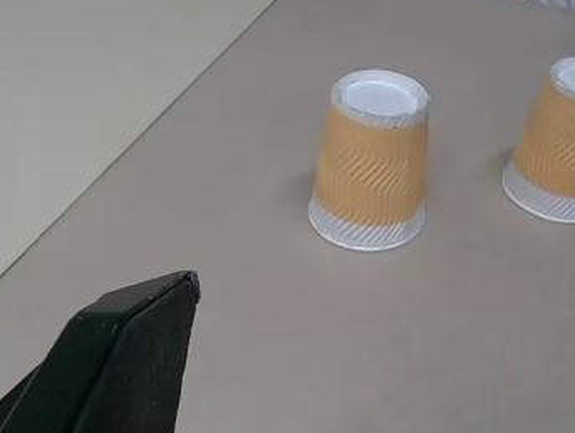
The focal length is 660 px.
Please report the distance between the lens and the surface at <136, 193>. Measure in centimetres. 42.3 cm or so.
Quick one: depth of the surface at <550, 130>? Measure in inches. The depth is 15.5 in.
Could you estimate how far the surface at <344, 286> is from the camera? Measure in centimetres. It's about 36.0 cm away.
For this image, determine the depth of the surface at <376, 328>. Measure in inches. Roughly 13.2 in.
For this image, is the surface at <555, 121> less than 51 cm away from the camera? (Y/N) Y
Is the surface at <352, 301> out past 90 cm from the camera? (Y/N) N
